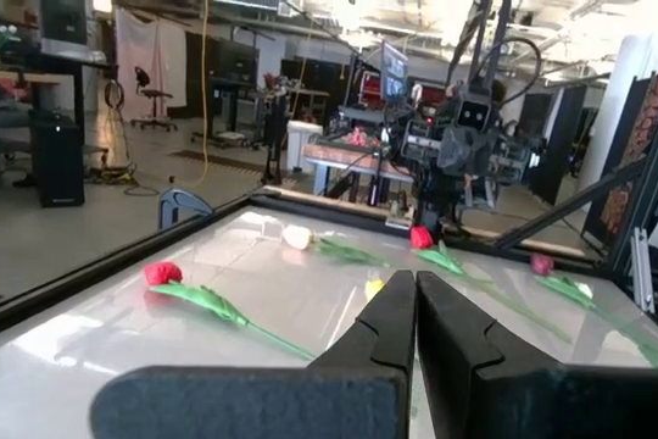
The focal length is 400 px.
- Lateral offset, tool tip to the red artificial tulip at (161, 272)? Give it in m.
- My estimate is 0.251 metres left.
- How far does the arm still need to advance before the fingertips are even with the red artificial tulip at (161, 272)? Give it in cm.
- It's 28.6 centimetres.
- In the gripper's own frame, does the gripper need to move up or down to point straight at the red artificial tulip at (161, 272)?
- Move the gripper down.
